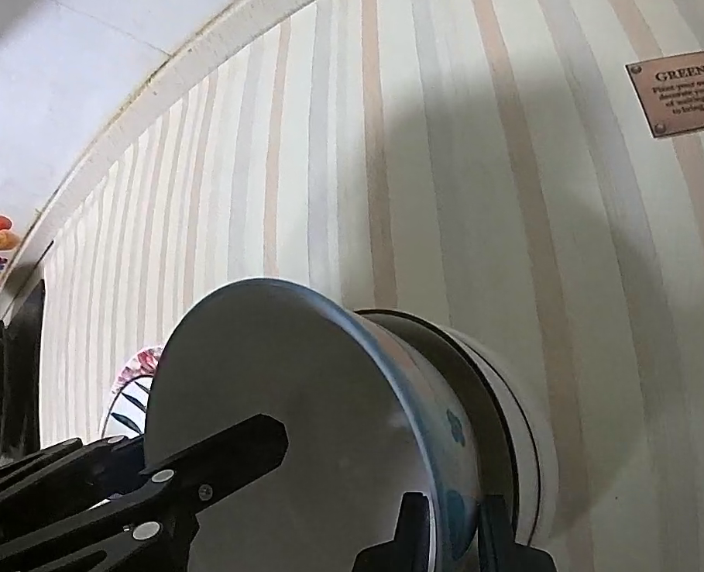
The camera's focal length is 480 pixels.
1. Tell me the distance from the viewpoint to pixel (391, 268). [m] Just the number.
0.250
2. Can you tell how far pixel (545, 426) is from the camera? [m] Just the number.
0.182
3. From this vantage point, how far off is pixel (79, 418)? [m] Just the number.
0.485
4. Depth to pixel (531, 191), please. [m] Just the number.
0.212
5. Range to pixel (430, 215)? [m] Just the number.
0.243
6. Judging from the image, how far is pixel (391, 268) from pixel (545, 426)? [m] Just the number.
0.113
